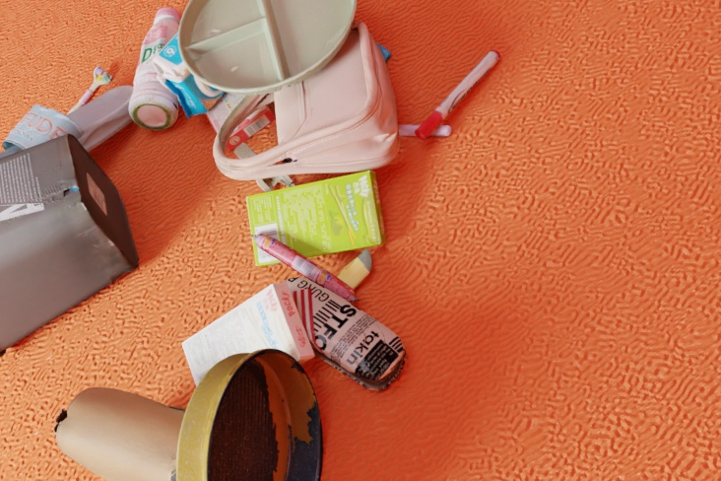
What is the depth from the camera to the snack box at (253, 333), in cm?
96.0
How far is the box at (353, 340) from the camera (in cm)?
96.2
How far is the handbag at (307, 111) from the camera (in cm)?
107.9
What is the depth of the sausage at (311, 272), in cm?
100.7
